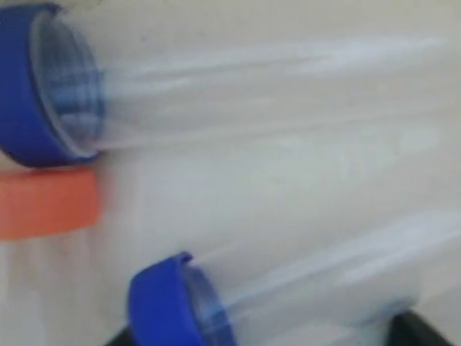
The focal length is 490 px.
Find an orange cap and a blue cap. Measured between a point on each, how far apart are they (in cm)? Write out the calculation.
Orange cap: at (11, 207), depth ≈ 10.2 cm
Blue cap: at (182, 333), depth ≈ 9.3 cm
Offset in the image plane ≈ 4.4 cm
Depth offset = 10.2 - 9.3 = 0.9 cm
Total distance = √(offset in the image plane² + depth offset²) = √(4.4² + 0.9²) = 4.5 cm
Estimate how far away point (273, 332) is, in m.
0.127
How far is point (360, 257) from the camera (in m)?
0.124
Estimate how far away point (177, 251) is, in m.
0.126
